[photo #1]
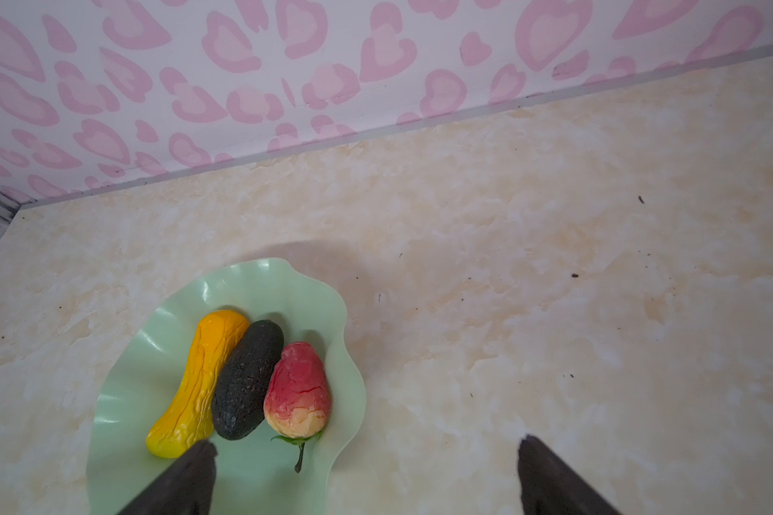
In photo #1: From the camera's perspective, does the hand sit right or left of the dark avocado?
right

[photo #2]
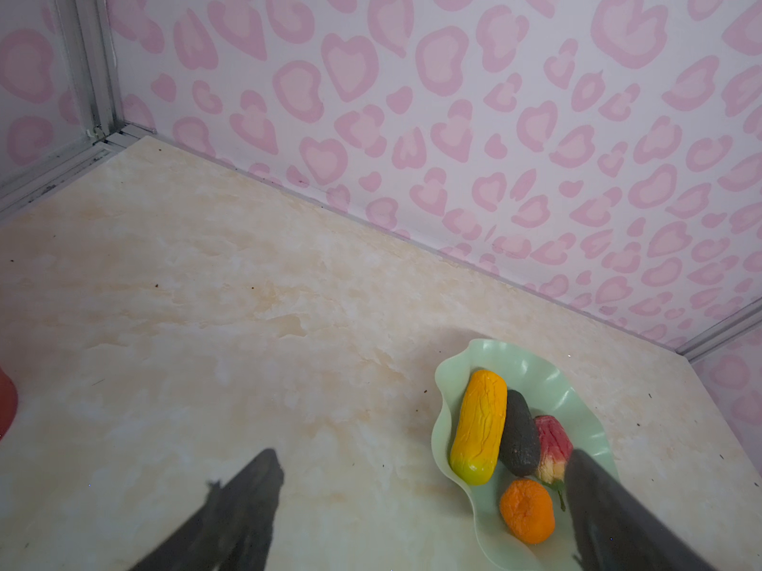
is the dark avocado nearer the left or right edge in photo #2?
right

